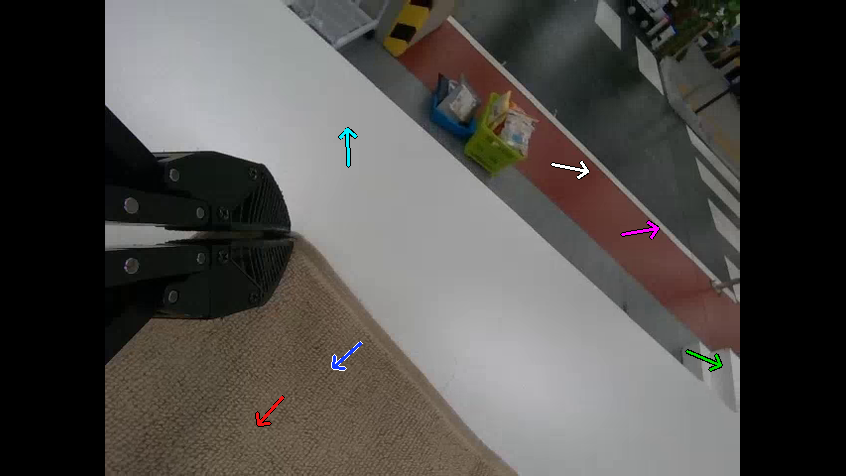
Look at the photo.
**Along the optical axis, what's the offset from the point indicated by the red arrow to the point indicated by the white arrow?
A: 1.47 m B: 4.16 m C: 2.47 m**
C

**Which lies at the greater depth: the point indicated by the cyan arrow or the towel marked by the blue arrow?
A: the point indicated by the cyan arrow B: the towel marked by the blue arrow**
A

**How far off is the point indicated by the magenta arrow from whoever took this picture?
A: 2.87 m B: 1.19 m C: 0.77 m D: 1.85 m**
A

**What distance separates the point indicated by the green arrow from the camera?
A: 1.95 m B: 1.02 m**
A

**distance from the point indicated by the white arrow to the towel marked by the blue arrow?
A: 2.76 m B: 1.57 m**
A

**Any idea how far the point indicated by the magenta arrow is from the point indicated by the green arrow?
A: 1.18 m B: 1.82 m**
A

